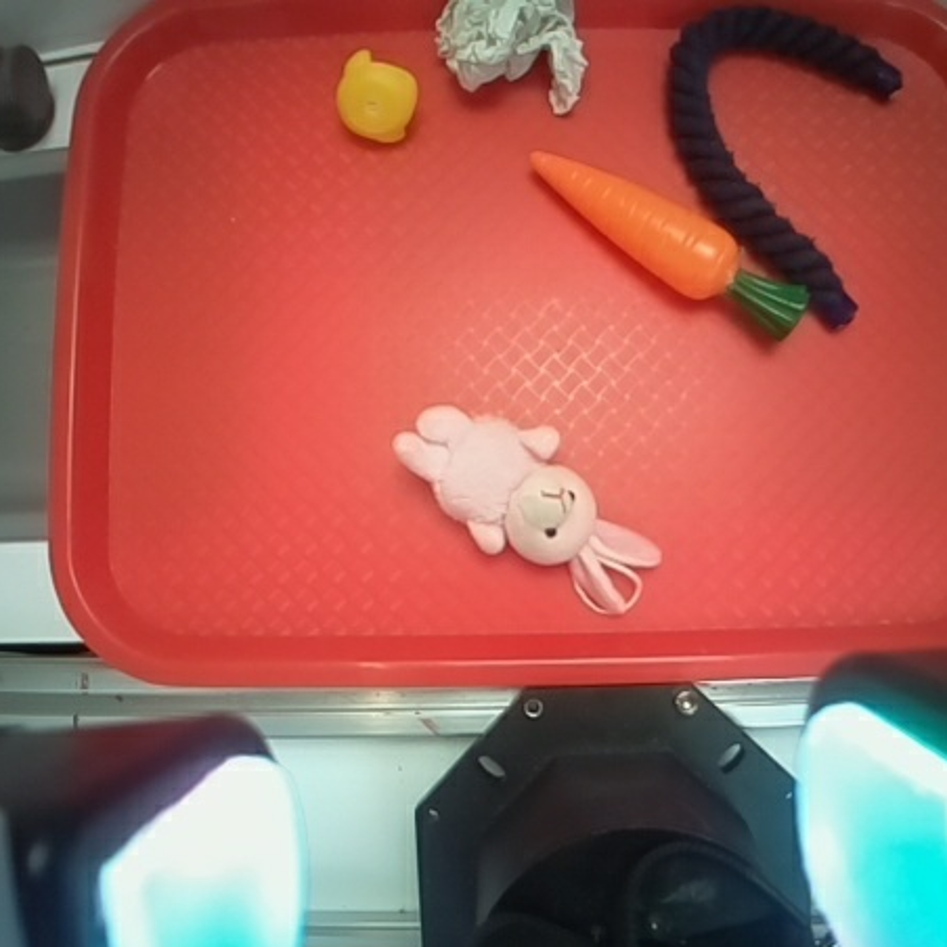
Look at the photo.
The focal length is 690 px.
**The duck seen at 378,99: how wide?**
Maybe 3.3cm.

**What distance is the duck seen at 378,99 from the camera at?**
About 27.1cm.

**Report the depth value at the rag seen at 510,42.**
26.1cm or so.

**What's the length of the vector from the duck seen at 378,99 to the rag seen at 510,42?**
I'd say 5.7cm.

